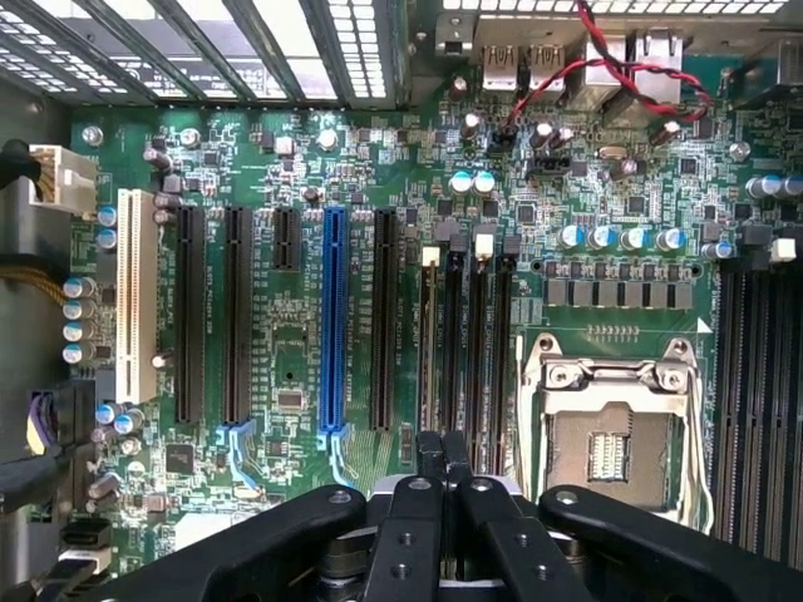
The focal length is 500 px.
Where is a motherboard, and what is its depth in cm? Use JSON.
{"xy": [308, 289], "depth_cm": 20.8}
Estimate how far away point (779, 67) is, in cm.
17.8
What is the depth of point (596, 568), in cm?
9.7
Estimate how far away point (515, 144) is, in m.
0.203
